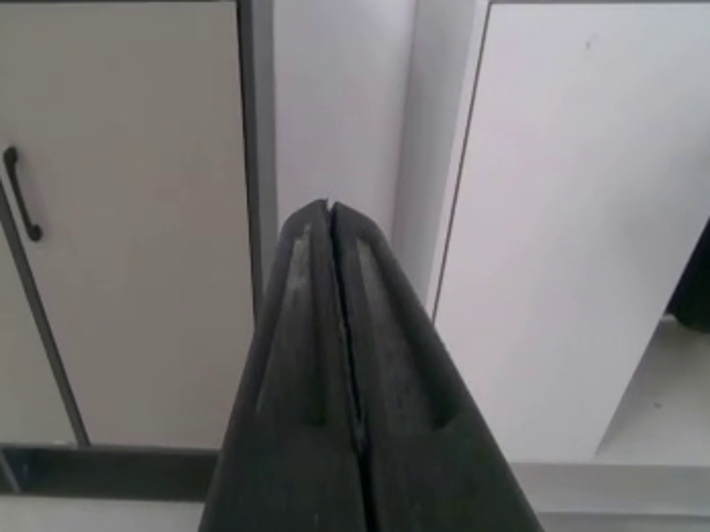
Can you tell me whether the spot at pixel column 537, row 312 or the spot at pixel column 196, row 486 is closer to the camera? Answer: In the comparison between the spot at pixel column 537, row 312 and the spot at pixel column 196, row 486, the closer to the camera is the spot at pixel column 537, row 312.
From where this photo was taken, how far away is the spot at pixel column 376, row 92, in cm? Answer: The spot at pixel column 376, row 92 sits 85.9 cm from the camera.
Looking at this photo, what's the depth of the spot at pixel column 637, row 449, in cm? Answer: The distance from the camera to the spot at pixel column 637, row 449 is 94.1 cm.
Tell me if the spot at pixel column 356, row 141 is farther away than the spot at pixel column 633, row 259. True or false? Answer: True.
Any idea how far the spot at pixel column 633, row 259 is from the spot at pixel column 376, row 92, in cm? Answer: Measured point to point, the spot at pixel column 633, row 259 and the spot at pixel column 376, row 92 are 36.3 cm apart.
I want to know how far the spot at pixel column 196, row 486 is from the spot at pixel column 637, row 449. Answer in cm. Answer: As the crow flies, the spot at pixel column 196, row 486 to the spot at pixel column 637, row 449 is 60.3 cm.
